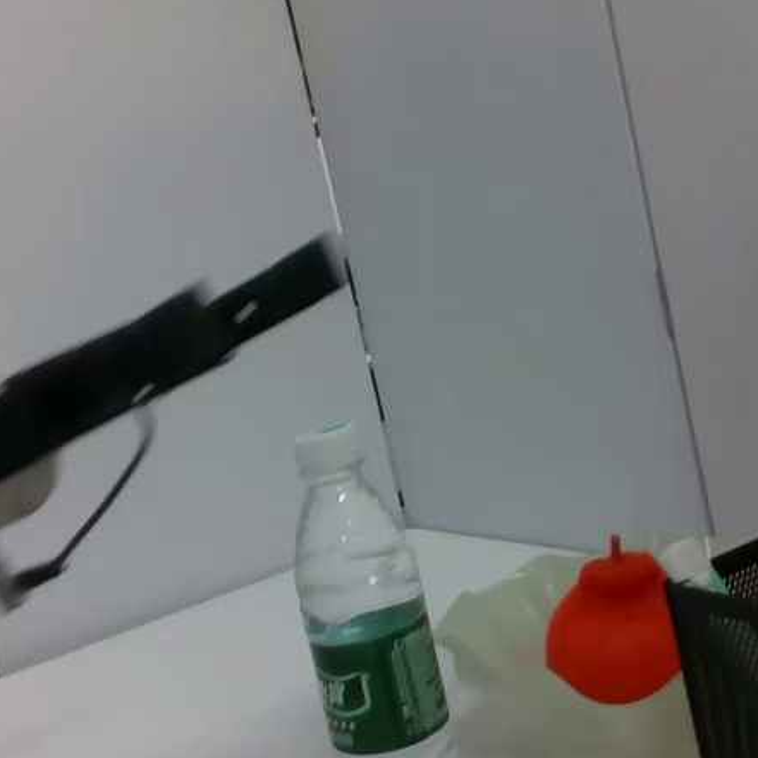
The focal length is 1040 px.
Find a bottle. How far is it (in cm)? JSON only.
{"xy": [356, 576], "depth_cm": 48.9}
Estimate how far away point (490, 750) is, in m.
0.54
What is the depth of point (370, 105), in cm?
92.9
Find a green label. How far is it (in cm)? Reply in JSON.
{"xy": [380, 686], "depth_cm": 48.9}
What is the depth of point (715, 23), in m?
0.61
